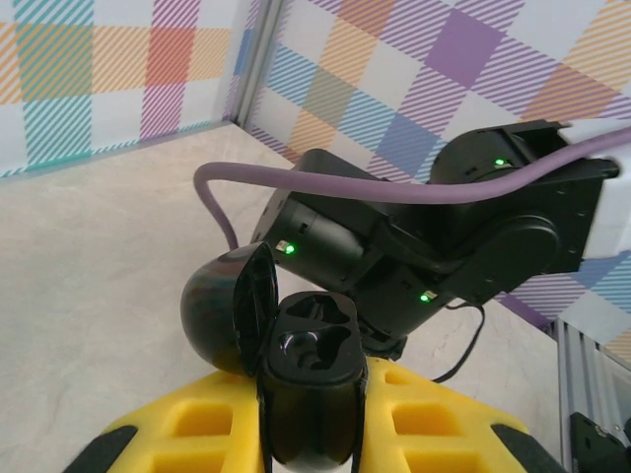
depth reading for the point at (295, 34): 28.5 inches
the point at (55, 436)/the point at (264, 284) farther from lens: The point at (55, 436)
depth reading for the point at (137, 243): 18.0 inches
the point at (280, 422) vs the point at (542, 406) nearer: The point at (280, 422)
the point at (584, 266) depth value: 25.2 inches
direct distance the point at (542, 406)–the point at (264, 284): 22.2 inches
